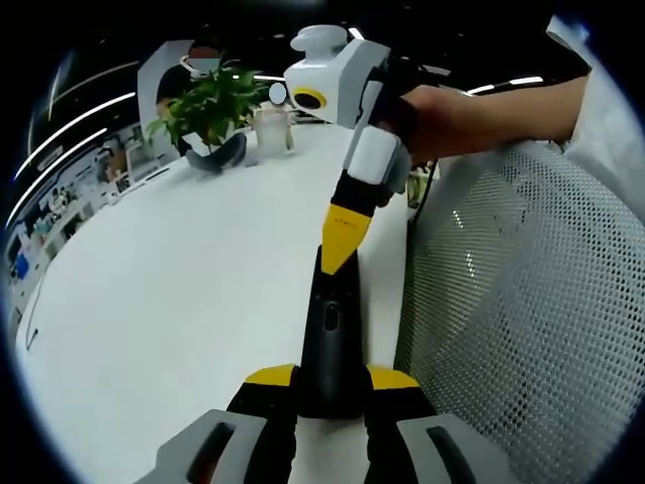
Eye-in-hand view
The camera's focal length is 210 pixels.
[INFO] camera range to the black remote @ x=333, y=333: 12.3 centimeters
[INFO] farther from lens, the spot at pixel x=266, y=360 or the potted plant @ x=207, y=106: the potted plant @ x=207, y=106
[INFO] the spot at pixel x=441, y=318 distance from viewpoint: 14.1 centimeters
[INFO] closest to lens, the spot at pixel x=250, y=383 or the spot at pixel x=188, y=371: the spot at pixel x=250, y=383
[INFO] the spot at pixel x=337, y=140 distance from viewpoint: 68.2 centimeters
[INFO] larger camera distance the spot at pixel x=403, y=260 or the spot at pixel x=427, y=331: the spot at pixel x=403, y=260
